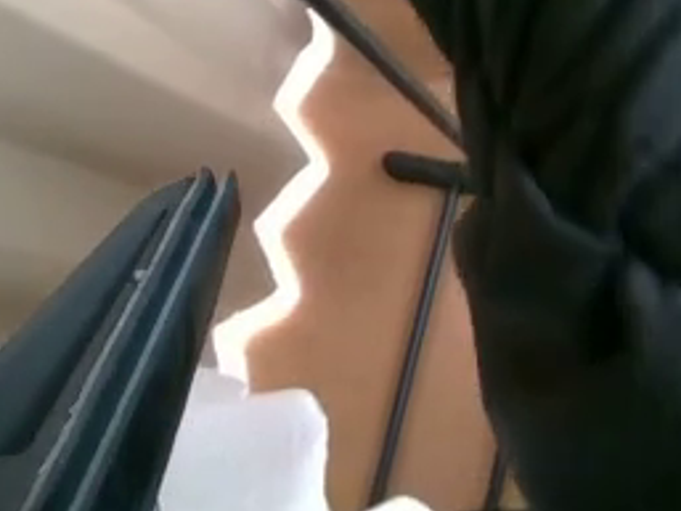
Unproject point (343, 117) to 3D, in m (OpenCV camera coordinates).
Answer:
(0.010, -0.219, 1.383)

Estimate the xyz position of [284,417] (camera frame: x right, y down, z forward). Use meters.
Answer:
(-0.050, 0.159, 0.867)

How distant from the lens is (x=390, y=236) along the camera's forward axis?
4.286ft

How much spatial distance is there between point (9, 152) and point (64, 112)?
0.274ft

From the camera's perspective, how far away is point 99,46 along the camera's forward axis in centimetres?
105.4

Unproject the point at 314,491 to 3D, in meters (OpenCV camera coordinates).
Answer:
(-0.023, 0.243, 0.904)

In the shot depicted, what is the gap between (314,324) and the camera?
4.392 feet

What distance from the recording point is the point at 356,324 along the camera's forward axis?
1306 mm

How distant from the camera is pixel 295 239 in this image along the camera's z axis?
137.9 centimetres

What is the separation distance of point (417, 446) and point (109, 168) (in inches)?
21.75

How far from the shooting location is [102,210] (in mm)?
1111

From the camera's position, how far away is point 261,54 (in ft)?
4.344

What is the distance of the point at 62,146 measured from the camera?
1041 millimetres

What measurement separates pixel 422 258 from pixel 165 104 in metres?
0.416

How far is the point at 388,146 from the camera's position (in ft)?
4.389

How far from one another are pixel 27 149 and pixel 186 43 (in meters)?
0.282
